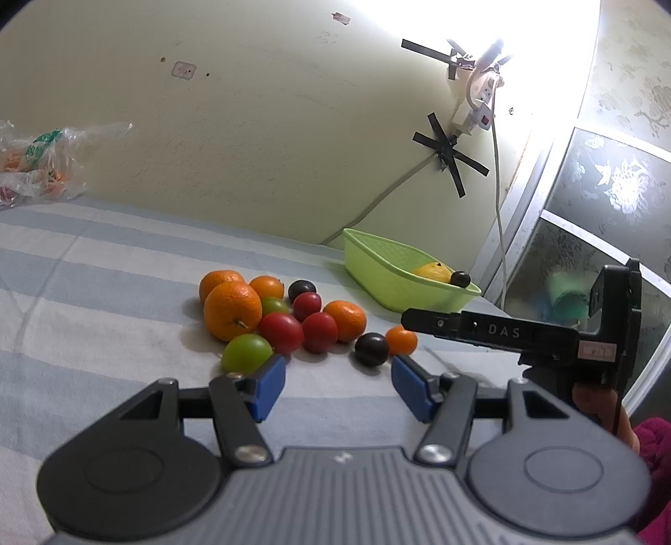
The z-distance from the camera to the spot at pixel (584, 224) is 21.9 inches.
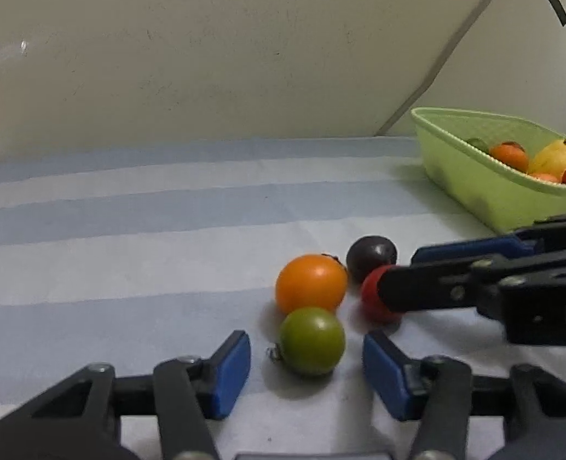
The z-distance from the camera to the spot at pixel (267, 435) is 5.2 inches.
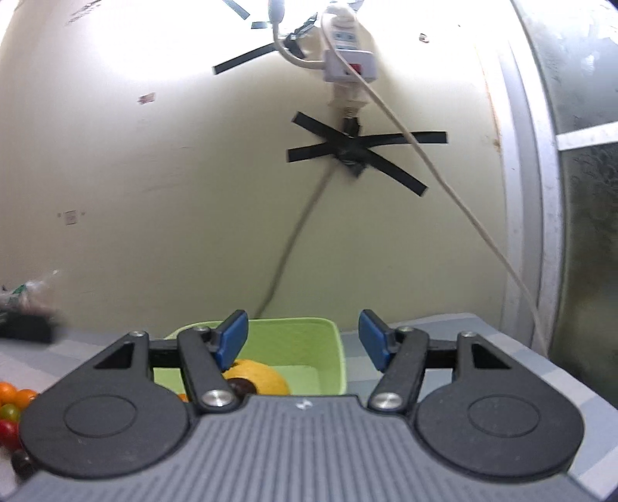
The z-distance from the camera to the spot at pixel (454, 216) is 14.9 inches.
